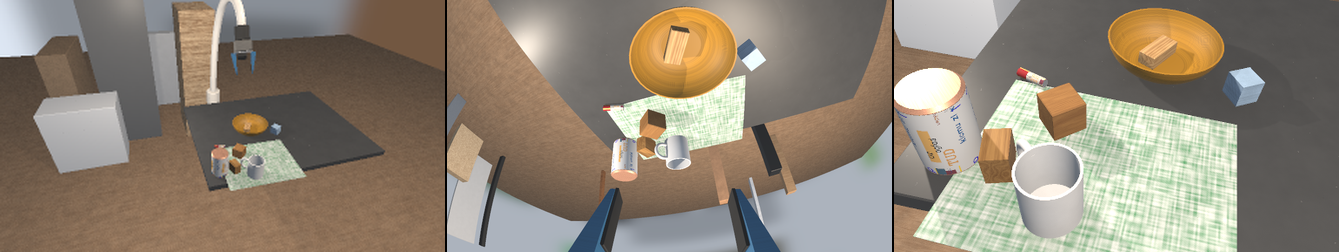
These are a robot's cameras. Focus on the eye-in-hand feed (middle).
Operator: Fingertips: closer than 20 inches to the battery? (yes/no)
Robot: Yes.
Operator: What forward distance along the gripper's pointing direction separates the fingertips from the can in inches?
Robot: 12.5 inches.
Operator: How big a vertical shift, in the gripper's frame, aims the gripper at the bowl in inches?
Robot: 1.2 inches up.
Operator: With 21 inches more along my pointing direction, would I still be short of the bowl? (yes/no)
Robot: No.
Operator: How far is the mug from my fingertips in inches?
Robot: 16.7 inches.
